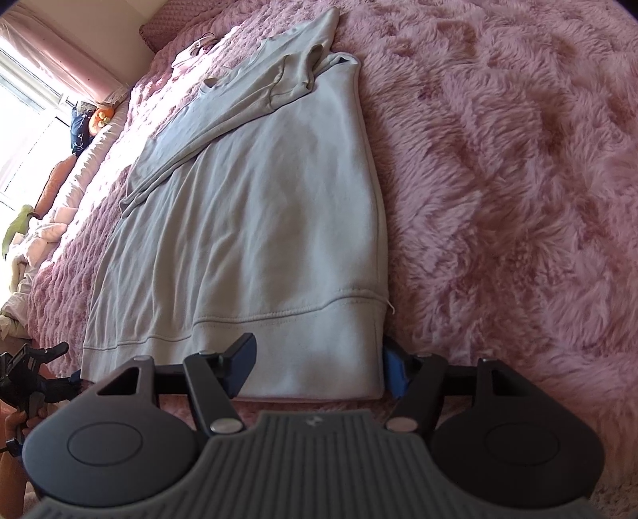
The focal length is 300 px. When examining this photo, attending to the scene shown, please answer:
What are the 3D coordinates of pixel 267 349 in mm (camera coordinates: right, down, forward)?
(-29, 50, 176)

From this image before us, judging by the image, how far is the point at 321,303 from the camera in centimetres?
16.3

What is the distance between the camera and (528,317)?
4.16 inches

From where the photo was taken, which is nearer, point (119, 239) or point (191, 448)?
point (191, 448)

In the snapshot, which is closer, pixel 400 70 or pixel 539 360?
pixel 539 360

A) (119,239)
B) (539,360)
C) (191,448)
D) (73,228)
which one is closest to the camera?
(191,448)

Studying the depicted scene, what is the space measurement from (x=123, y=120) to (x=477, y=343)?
197.7 cm

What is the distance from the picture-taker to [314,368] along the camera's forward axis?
0.151 meters

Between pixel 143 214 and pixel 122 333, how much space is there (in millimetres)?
193

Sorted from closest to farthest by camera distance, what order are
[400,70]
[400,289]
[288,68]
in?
[400,289]
[400,70]
[288,68]

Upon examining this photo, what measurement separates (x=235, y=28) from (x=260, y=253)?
60.28 inches

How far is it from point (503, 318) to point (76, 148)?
2326mm

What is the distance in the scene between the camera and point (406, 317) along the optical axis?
0.458 ft

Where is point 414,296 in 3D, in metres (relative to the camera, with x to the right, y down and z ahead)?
(0.049, 0.014, 0.140)

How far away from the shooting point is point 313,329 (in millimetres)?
161

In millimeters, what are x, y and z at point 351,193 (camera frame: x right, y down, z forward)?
(23, -46, 184)

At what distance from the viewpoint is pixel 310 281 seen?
0.178 meters

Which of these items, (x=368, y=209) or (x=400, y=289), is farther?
(x=368, y=209)

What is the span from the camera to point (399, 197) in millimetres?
165

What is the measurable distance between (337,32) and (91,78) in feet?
6.009

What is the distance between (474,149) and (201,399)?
0.174 meters

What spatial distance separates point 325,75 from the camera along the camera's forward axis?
0.873ft

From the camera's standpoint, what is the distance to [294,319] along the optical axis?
17.3 cm
